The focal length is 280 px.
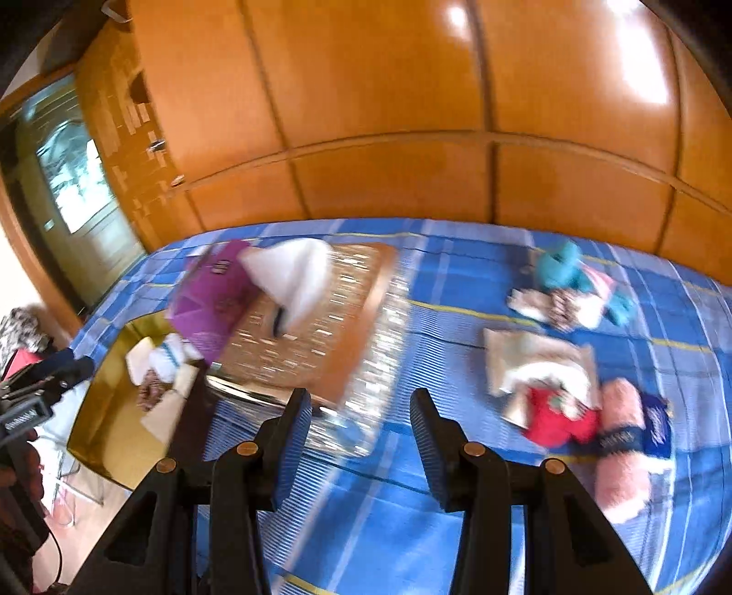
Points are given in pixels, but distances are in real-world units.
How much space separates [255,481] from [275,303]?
0.555 ft

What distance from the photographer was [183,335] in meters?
0.237

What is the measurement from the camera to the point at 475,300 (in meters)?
0.319

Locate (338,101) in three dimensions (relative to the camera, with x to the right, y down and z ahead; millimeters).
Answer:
(-37, -375, 376)

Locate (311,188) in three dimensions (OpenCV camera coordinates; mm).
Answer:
(-100, -271, 532)

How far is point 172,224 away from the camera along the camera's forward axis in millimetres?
1326

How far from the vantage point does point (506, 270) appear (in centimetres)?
34.4

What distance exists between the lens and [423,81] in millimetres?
310

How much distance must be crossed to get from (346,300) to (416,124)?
36.4cm

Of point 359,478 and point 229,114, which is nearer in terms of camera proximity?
point 359,478

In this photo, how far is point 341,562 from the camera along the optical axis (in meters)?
0.154

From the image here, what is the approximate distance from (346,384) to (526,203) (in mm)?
451

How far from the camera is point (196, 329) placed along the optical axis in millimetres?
230

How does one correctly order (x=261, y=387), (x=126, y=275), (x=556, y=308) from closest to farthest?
(x=261, y=387) → (x=556, y=308) → (x=126, y=275)

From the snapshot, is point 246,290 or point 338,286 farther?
point 246,290

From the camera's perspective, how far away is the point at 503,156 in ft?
1.176

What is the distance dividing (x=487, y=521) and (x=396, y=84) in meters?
0.504
